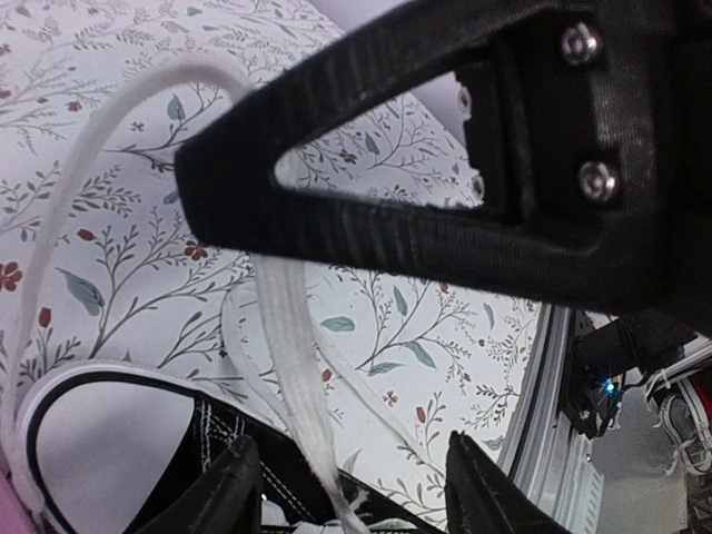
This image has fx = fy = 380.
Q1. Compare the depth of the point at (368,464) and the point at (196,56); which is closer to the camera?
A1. The point at (368,464) is closer.

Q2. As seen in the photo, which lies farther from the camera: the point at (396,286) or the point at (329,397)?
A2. The point at (396,286).

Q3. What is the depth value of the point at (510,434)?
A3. Looks like 10.3 in.

